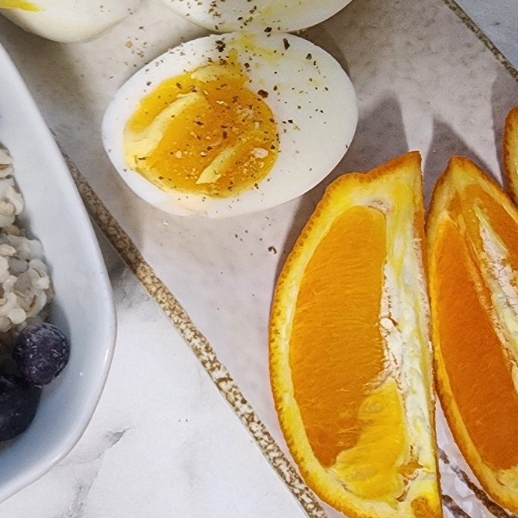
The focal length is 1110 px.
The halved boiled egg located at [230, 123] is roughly 4 centimeters across.
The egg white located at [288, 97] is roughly 4 centimeters across.
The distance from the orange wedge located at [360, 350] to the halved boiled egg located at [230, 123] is 6 centimeters.
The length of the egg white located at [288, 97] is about 6 centimeters.
